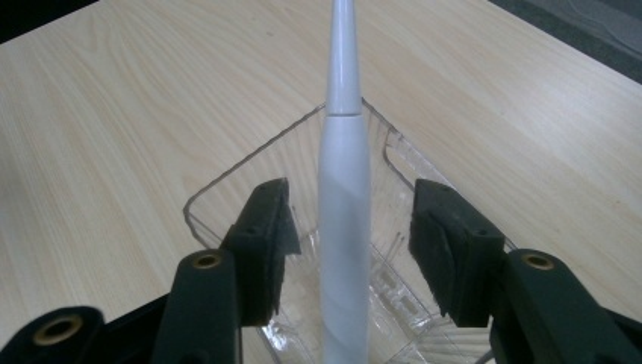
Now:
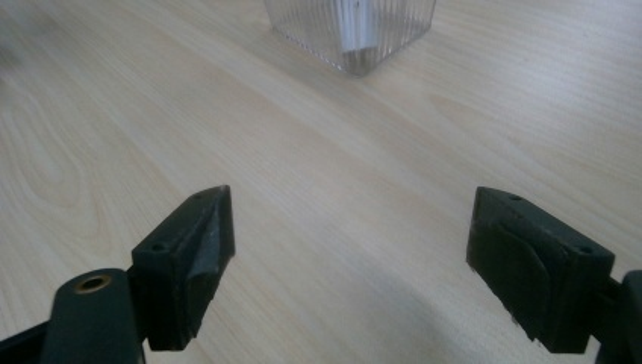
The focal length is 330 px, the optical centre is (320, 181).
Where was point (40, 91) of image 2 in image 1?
out of view
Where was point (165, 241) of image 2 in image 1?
on the gripper
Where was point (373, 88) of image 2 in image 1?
out of view
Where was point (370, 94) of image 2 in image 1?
out of view
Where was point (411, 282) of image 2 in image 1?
out of view
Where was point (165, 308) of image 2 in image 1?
on the gripper
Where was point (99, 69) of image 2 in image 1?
[55, 287]
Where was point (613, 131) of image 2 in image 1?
out of view
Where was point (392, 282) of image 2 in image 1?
out of view
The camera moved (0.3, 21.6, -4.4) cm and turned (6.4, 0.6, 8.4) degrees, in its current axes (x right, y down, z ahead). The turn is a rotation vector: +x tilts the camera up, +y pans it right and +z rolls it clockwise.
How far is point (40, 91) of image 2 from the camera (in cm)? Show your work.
In image 1: out of view, so can't triangulate
Depth by eye ≈ 25.3 cm
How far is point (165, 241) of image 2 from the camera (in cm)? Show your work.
In image 1: it moves with the camera, so can't triangulate
Depth by eye ≈ 6.7 cm
